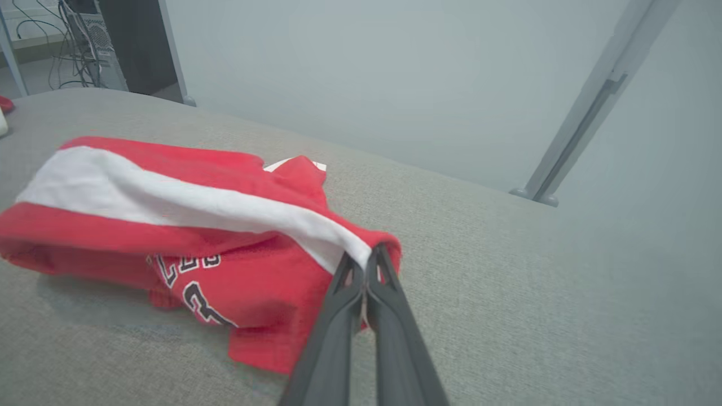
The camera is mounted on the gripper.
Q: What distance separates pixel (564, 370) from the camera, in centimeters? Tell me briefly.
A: I'd say 19.1 cm.
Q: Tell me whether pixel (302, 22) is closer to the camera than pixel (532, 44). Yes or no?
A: No.
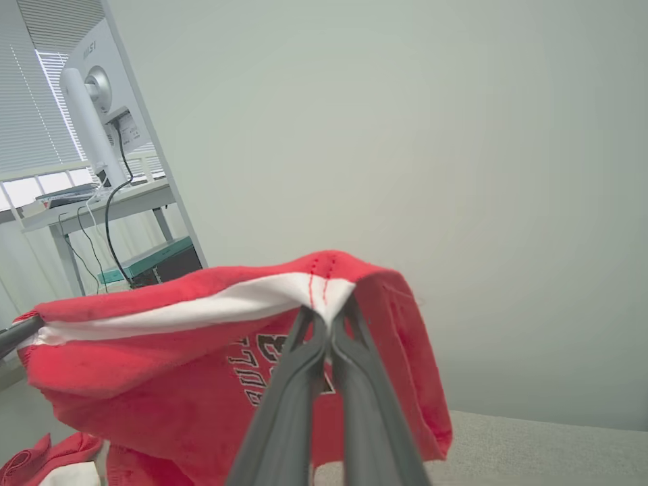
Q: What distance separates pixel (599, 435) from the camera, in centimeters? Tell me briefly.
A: I'd say 31.9 cm.
